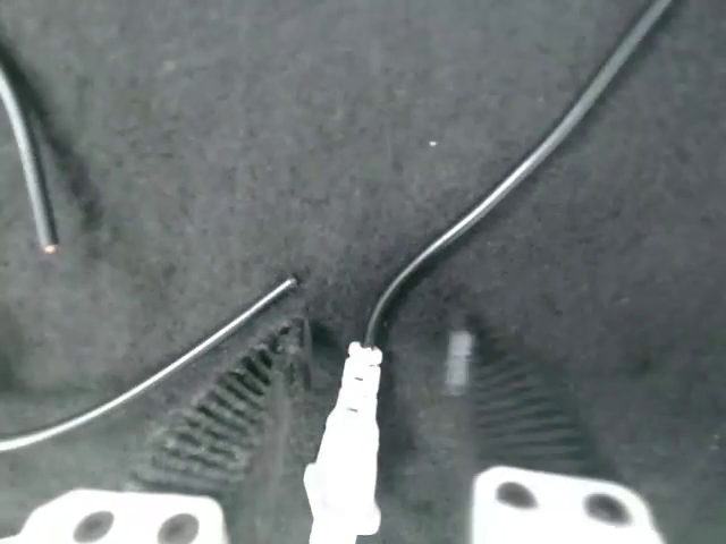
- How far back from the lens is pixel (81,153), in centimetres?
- 11.1 cm.
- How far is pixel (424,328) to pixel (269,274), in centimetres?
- 3.7 cm.
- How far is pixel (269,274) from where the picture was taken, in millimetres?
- 116 mm.
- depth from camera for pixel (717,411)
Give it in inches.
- 4.7 in.
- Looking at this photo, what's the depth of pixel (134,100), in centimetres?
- 10.8 cm.
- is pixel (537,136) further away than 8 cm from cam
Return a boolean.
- True
